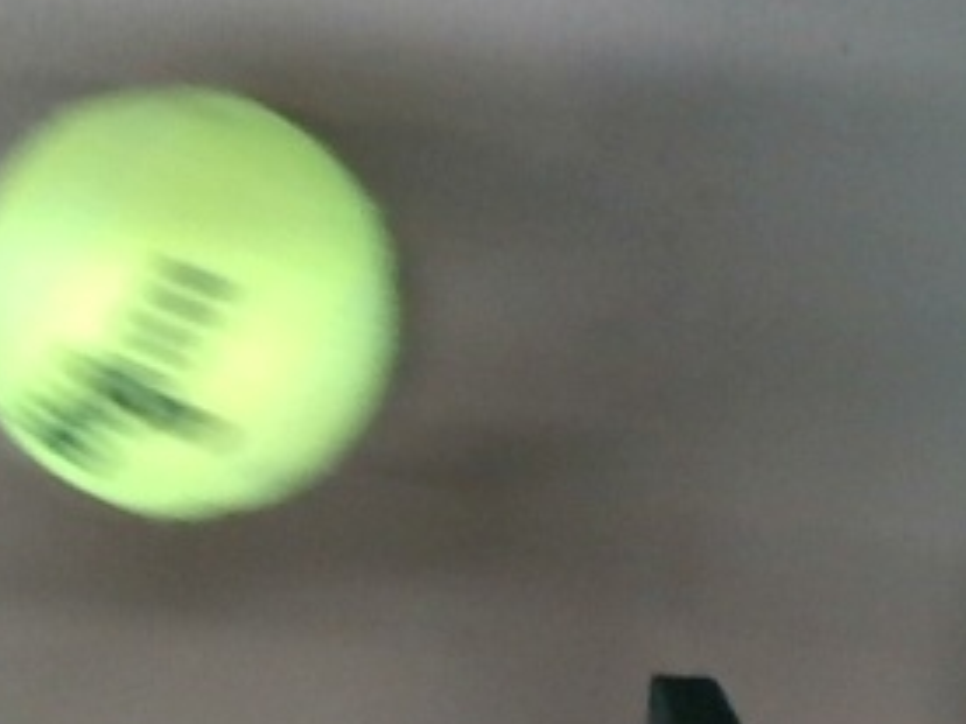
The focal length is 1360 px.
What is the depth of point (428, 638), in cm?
27.2
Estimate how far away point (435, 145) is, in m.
0.25
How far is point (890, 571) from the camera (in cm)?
26.9
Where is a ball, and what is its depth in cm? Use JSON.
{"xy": [176, 299], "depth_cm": 18.2}
